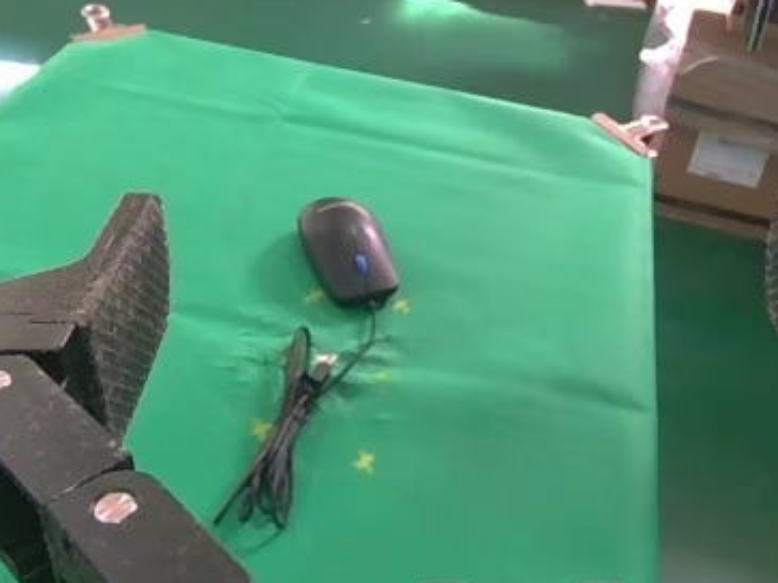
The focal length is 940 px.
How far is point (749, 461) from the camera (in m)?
1.632
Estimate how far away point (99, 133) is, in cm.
83.7
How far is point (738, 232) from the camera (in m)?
2.097
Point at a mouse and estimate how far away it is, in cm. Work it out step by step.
Pixel: (352, 249)
Edges: (311, 268), (385, 240)
Apparent span = sqrt((385 - 311)**2 + (268 - 240)**2) = 79 px
Actual span ~ 5.9 cm
Depth = focal length * actual span / apparent span = 940 * 5.9 / 79 = 70.2 cm
